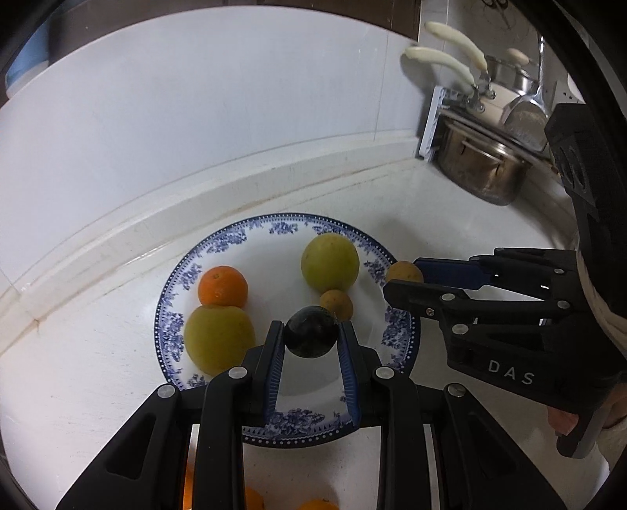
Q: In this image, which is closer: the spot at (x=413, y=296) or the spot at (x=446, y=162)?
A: The spot at (x=413, y=296), I think.
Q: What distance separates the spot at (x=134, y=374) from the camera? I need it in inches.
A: 5.6 inches.
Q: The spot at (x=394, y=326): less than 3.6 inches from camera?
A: no
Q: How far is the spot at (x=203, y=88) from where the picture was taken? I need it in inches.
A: 6.6 inches.
